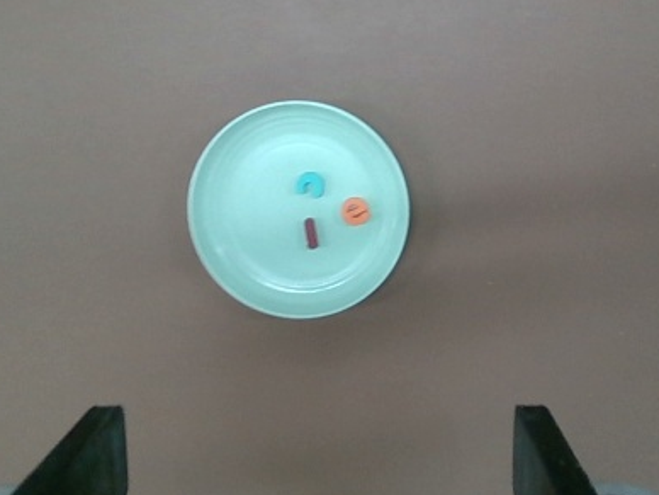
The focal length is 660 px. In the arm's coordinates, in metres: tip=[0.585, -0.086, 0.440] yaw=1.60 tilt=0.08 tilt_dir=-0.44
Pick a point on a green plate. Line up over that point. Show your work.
Green plate: pixel (284, 238)
Where the gripper would land: (369, 163)
Gap right in the image ≈ -0.080 m
Gap up in the image ≈ -0.069 m
Image right, in the arm's axes = (cos(yaw), sin(yaw)) = (cos(1.60), sin(1.60)) = (-0.029, 1.000)
Image up, in the arm's axes = (-sin(yaw), cos(yaw)) = (-1.000, -0.029)
Move = gap right * image right + gap up * image up = -0.080 * (-0.029, 1.000) + (-0.069) * (-1.000, -0.029) = (0.071, -0.078) m
Target = tip + move = (0.585, -0.086) + (0.071, -0.078) = (0.656, -0.164) m
Distance to move = sqrt(0.071^2 + (-0.078)^2) = 0.105 m
Lined up before the move (within 0.02 m)? 0.105 >= 0.02, so no
